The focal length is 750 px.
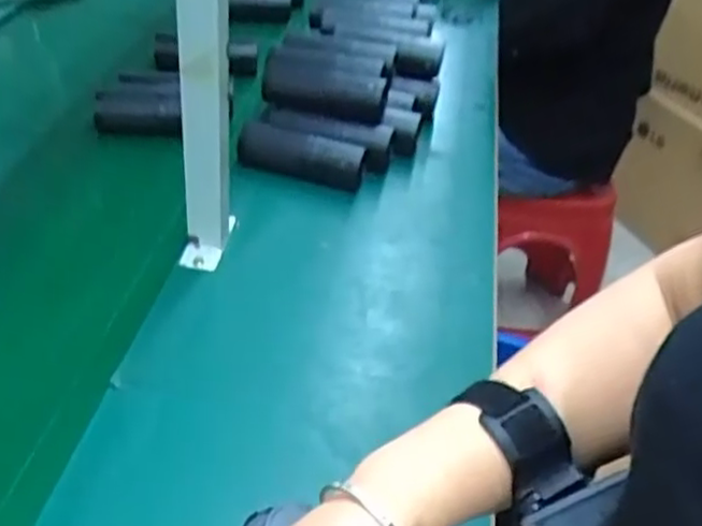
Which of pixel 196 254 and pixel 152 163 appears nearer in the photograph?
pixel 196 254

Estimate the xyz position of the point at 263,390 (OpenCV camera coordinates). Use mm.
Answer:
(-79, 116, 677)

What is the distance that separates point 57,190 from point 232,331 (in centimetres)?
65.7

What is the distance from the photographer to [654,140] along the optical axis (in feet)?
6.838

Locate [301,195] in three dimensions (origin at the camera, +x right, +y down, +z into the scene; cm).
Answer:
(-6.2, -8.5, 93.8)

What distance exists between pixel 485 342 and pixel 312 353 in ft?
0.586

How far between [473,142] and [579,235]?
514 millimetres

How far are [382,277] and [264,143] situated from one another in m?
0.259

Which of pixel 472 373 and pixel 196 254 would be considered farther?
pixel 196 254

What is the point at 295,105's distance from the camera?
990 mm

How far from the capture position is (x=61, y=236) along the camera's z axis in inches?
50.36

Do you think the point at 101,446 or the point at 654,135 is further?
the point at 654,135

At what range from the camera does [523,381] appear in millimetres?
379

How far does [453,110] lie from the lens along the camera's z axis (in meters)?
1.183

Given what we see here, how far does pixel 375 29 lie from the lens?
3.909 feet

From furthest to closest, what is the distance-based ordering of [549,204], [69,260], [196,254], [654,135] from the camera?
1. [654,135]
2. [549,204]
3. [69,260]
4. [196,254]

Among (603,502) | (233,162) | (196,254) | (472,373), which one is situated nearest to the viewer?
(603,502)

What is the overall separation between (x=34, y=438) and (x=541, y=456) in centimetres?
125.2

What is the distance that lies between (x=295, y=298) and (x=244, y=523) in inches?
11.22

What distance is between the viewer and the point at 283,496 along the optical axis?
1.939 feet

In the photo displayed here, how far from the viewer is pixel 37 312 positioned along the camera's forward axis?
1.330 meters

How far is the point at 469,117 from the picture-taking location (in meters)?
1.225

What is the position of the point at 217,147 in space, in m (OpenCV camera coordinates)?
(-0.137, -0.118, 0.759)
